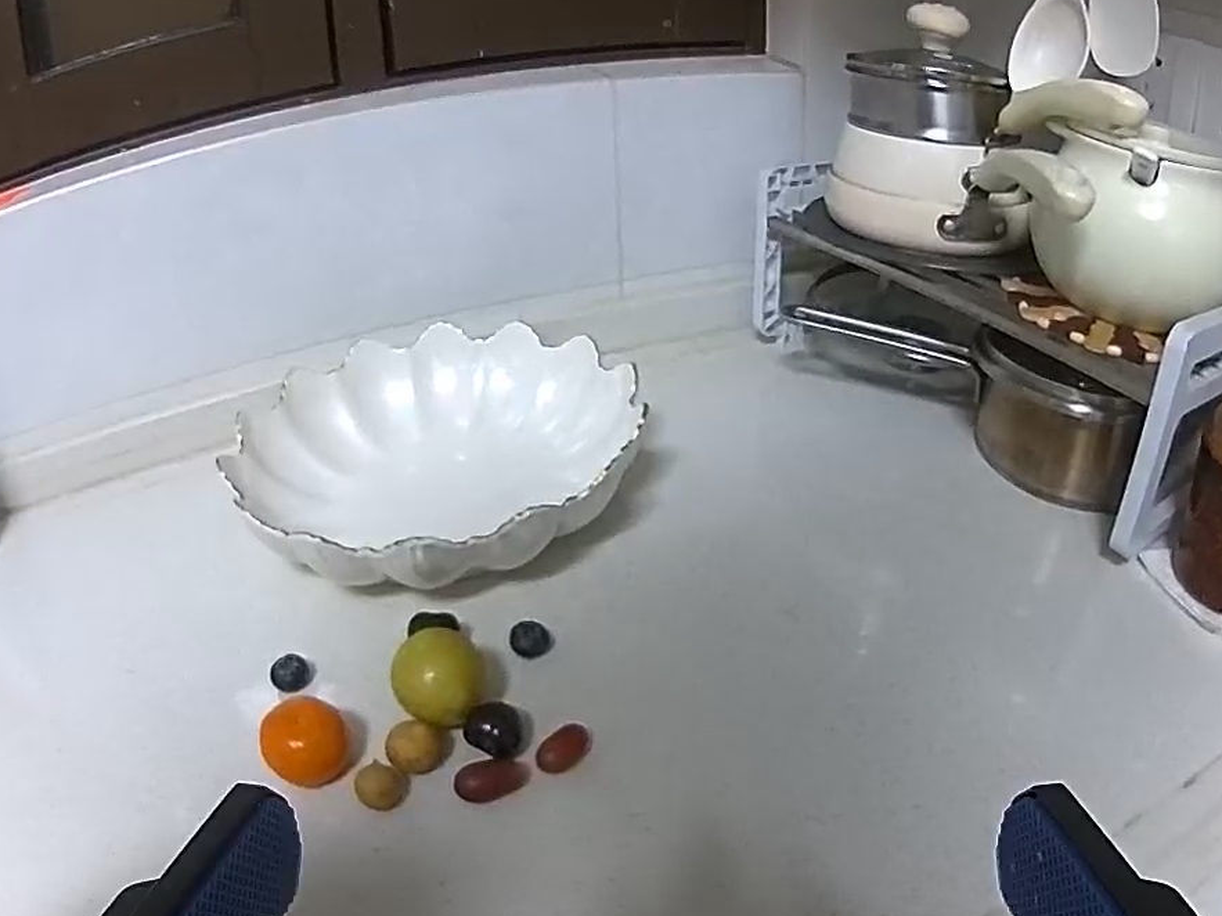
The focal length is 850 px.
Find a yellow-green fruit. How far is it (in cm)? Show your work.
Position in the image: (432, 673)
Opposite edges: (404, 641), (470, 708)
Apparent size = sqrt((470 - 404)^2 + (708 - 641)^2) = 94 px
Real size ≈ 4.6 cm
Distance = focal length * real size / apparent size = 850 * 4.6 / 94 = 41.6 cm
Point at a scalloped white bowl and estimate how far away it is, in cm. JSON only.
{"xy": [432, 461], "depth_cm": 60.8}
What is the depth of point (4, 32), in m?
0.446
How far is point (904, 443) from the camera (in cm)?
63.1
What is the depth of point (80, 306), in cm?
55.1
